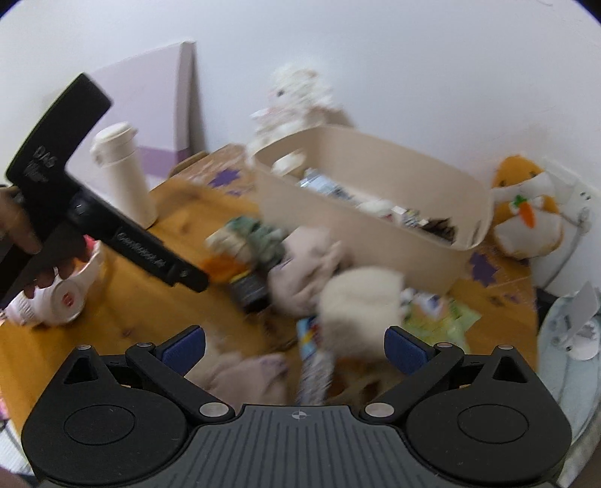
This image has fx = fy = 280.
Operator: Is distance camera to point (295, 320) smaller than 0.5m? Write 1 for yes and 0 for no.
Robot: 1
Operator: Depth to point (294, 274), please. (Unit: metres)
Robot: About 0.261m
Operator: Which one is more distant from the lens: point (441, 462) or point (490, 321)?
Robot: Point (490, 321)
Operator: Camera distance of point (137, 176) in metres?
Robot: About 0.361m
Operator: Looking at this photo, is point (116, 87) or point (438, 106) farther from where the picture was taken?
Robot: Point (116, 87)
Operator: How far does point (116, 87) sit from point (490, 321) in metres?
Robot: About 1.062m
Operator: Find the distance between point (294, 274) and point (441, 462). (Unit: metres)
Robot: About 0.226m
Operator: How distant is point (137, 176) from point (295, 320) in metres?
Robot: About 0.312m
